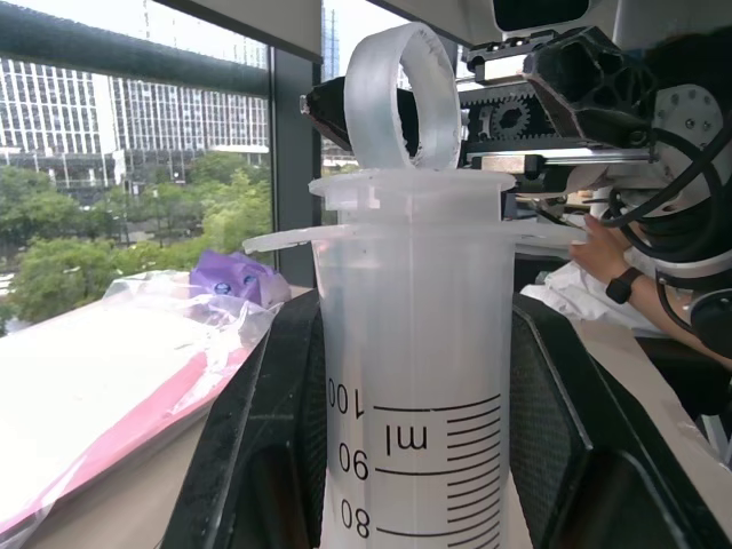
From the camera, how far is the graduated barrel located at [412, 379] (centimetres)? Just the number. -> 7.4
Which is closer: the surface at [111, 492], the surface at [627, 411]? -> surface at [627, 411]
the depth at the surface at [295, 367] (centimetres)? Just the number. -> 7.2
